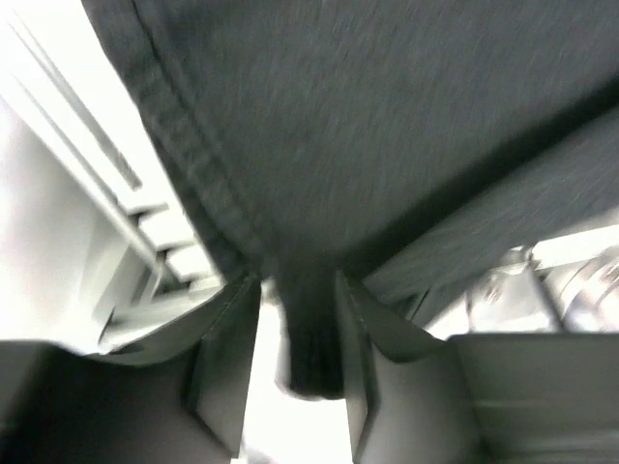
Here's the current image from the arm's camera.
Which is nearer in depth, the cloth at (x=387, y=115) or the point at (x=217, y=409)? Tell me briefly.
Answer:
The point at (x=217, y=409) is closer.
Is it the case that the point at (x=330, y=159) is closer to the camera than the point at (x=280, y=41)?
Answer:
no
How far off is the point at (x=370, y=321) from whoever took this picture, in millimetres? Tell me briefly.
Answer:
It's roughly 93 mm from the lens.
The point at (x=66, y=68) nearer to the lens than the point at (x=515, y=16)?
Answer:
no
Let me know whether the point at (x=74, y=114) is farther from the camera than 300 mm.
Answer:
no
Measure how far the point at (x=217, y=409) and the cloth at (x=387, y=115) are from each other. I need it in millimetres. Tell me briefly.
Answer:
Best guess: 118 mm.
